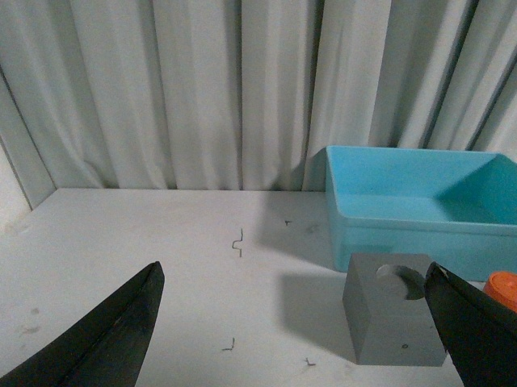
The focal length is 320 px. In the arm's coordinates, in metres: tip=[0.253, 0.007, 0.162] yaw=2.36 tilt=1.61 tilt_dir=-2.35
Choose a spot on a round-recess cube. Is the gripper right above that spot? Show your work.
Round-recess cube: pixel (391, 310)
Where the gripper would land: below the image
Error right in the image ~ 0.122 m
Error up in the image ~ 0.141 m
Image right, in the arm's axes = (cos(yaw), sin(yaw)) = (cos(2.36), sin(2.36)) = (-0.710, 0.704)
Image up, in the arm's axes = (-sin(yaw), cos(yaw)) = (-0.704, -0.710)
Move = error right * image right + error up * image up = 0.122 * (-0.710, 0.704) + 0.141 * (-0.704, -0.710) = (-0.186, -0.014) m
Goal = tip + move = (0.253, 0.007) + (-0.186, -0.014) = (0.067, -0.007) m
Length of the move = sqrt((-0.186)**2 + (-0.014)**2) = 0.187 m
Lined up (within 0.02 m)? 0.187 >= 0.02, so no
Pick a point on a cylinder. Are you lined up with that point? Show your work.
Cylinder: pixel (502, 289)
Where the gripper would land: below the image
Error right in the image ~ 0.245 m
Error up in the image ~ 0.166 m
Image right, in the arm's axes = (cos(yaw), sin(yaw)) = (cos(2.36), sin(2.36)) = (-0.710, 0.704)
Image up, in the arm's axes = (-sin(yaw), cos(yaw)) = (-0.704, -0.710)
Move = error right * image right + error up * image up = 0.245 * (-0.710, 0.704) + 0.166 * (-0.704, -0.710) = (-0.291, 0.055) m
Goal = tip + move = (0.253, 0.007) + (-0.291, 0.055) = (-0.038, 0.062) m
Length of the move = sqrt((-0.291)**2 + 0.055**2) = 0.296 m
Lined up (within 0.02 m)? 0.296 >= 0.02, so no
